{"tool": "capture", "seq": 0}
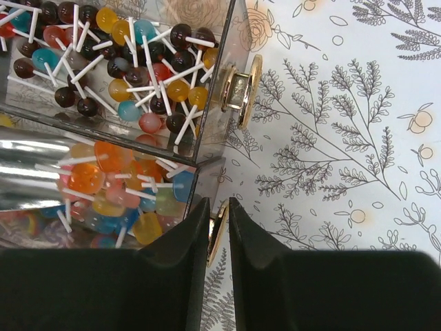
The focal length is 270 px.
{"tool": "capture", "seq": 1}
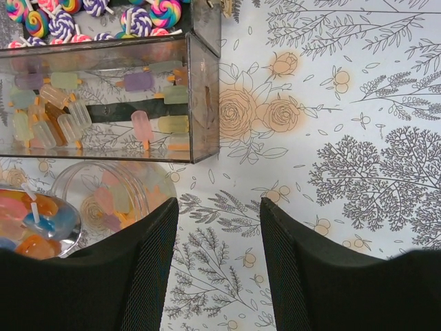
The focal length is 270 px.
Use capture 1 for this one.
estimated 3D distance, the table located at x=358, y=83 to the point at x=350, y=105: 1.7 centimeters.
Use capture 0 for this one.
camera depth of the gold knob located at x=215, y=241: 15.4 centimeters.
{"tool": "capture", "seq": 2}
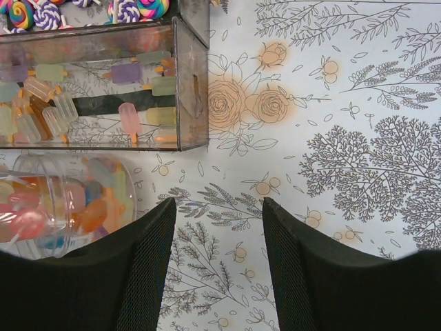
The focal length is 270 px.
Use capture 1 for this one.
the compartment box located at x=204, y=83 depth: 19.0 centimeters.
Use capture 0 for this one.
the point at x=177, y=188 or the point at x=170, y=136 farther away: The point at x=170, y=136.
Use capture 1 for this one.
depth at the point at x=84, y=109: 25.9 centimeters.
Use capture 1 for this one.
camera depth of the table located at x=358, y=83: 20.1 centimeters.
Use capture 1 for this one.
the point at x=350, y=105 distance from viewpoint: 20.4 centimeters.
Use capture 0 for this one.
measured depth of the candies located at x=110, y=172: 15.9 centimeters.
